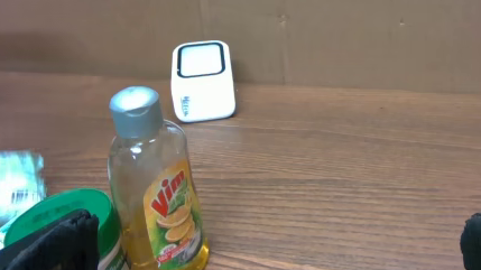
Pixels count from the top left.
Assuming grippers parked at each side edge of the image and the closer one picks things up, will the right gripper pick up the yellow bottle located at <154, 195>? No.
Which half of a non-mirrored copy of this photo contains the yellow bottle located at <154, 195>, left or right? Left.
